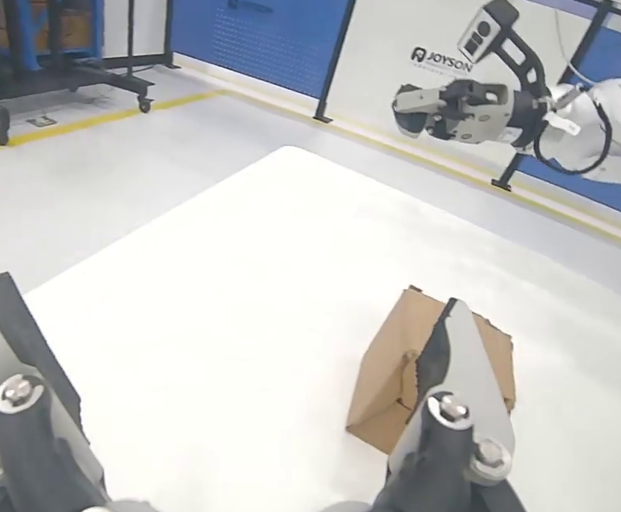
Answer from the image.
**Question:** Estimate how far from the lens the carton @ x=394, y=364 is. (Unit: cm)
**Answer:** The camera is 25.0 centimeters from the carton @ x=394, y=364.

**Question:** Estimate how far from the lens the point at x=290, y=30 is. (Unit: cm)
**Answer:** The camera is 298.5 centimeters from the point at x=290, y=30.

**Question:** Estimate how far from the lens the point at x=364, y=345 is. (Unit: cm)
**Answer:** The camera is 35.8 centimeters from the point at x=364, y=345.

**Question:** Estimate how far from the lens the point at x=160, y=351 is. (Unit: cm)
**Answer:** The camera is 27.1 centimeters from the point at x=160, y=351.

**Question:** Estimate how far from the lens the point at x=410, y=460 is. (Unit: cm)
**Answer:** The camera is 7.6 centimeters from the point at x=410, y=460.

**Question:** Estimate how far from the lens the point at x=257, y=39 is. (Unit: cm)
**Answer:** The camera is 309.6 centimeters from the point at x=257, y=39.

